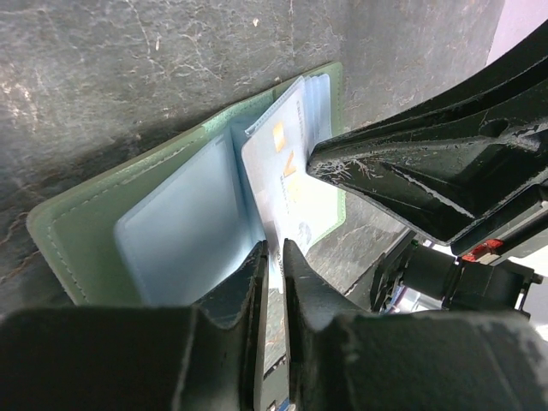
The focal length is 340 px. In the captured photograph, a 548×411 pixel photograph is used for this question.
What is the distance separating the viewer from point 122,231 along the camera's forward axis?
9.8 centimetres

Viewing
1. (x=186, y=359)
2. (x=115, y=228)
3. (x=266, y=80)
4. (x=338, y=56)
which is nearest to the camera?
(x=186, y=359)

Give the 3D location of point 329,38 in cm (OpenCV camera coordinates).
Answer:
(2.5, -8.5, 16.9)

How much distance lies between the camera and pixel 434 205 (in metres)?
0.170

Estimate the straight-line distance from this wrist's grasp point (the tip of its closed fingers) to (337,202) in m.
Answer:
0.084

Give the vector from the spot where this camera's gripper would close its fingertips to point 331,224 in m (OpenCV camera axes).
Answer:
(0.037, -0.008, 0.073)

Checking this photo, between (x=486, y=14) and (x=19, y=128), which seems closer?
(x=19, y=128)

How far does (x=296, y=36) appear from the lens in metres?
0.148

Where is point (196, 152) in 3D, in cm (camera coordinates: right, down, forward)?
(-2.9, -1.9, 11.6)

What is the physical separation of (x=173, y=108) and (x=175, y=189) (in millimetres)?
27

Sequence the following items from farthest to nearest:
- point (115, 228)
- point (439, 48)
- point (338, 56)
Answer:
point (439, 48) > point (338, 56) > point (115, 228)

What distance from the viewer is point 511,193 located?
138 mm

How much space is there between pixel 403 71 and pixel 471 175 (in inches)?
5.81

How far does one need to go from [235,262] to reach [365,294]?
0.281 meters

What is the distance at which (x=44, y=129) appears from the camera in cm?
8.3

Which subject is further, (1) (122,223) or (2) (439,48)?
(2) (439,48)

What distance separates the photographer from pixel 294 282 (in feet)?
0.315

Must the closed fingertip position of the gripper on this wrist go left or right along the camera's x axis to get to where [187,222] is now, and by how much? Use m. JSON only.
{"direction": "left", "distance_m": 0.029}

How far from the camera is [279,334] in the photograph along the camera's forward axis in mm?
236

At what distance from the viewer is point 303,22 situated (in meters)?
0.149

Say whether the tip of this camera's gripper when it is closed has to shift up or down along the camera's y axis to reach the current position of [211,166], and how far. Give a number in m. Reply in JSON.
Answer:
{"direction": "up", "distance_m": 0.034}

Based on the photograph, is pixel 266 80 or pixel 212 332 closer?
pixel 212 332

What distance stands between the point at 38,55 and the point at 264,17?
0.267 ft

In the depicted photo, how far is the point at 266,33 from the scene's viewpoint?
5.23 inches

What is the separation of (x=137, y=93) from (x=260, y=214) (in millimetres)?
67

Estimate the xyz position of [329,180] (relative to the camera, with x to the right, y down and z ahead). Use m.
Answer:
(0.025, -0.013, 0.170)

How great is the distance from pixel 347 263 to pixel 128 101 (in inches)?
9.71
